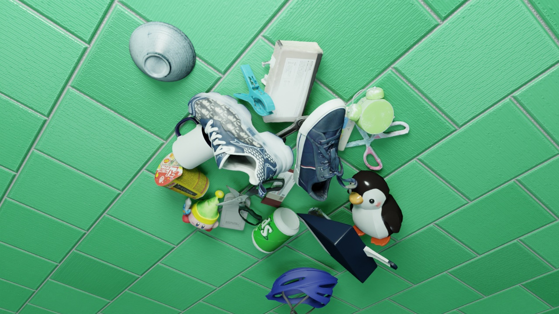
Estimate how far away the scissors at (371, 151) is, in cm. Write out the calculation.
Edge pixels: (403, 121), (368, 168)
Actual size across the line of sight: about 14.1 cm
Size in the image = sqrt((403 - 368)^2 + (168 - 121)^2) = 59 px
Focal length: about 400 px
Distance from the camera = focal length * actual size / size in the image = 400 * 14.1 / 59 = 95.6 cm
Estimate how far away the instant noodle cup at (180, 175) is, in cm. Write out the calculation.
Edge pixels: (158, 165), (205, 193)
Actual size across the line of sight: about 13.9 cm
Size in the image = sqrt((205 - 158)^2 + (193 - 165)^2) = 55 px
Distance from the camera = focal length * actual size / size in the image = 400 * 13.9 / 55 = 101.1 cm
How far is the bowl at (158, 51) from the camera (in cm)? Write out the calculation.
Edge pixels: (129, 51), (195, 51)
Actual size across the line of sight: about 13.3 cm
Size in the image = 195 - 129 = 66 px
Distance from the camera = focal length * actual size / size in the image = 400 * 13.3 / 66 = 80.6 cm
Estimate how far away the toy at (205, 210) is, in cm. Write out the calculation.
Edge pixels: (182, 215), (219, 215)
Actual size across the line of sight: about 10.3 cm
Size in the image = 219 - 182 = 37 px
Distance from the camera = focal length * actual size / size in the image = 400 * 10.3 / 37 = 111.4 cm
